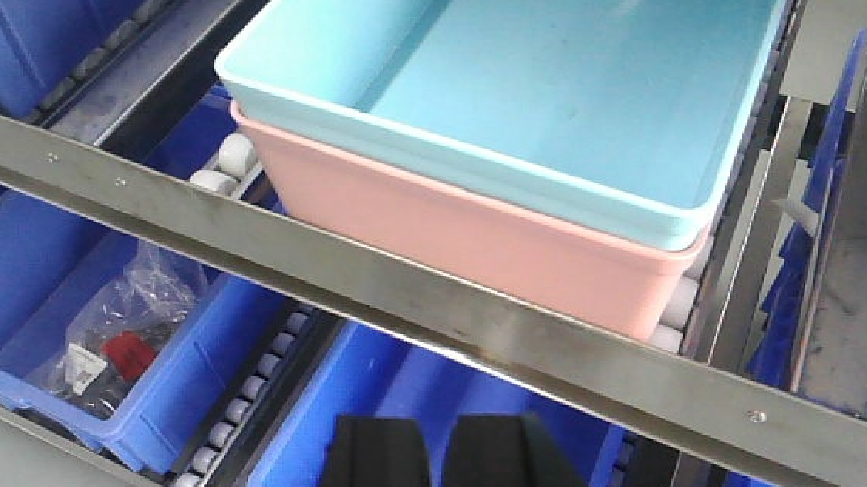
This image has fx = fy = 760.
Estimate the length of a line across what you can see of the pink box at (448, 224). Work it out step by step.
Real size ~ 21.3 cm
Opposite edges: (269, 175), (674, 286)
Size in the image = sqrt((674 - 269)**2 + (286 - 175)**2) = 420 px
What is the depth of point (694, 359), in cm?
38.3
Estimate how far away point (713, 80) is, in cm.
46.5
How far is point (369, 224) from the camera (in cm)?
40.6
